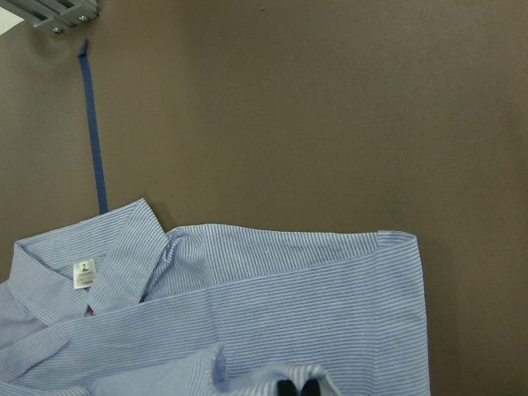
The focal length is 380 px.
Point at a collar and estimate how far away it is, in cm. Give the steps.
Location: (127, 238)
Edges: (75, 224), (104, 311)
Size in pixels = sqrt((104 - 75)^2 + (311 - 224)^2) = 92 px
True size ≈ 8.7 cm
Depth = focal length * true size / size in pixels = 380 * 8.7 / 92 = 35.9 cm
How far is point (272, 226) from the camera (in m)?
0.302
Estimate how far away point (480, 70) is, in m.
0.259
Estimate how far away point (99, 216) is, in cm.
35.4
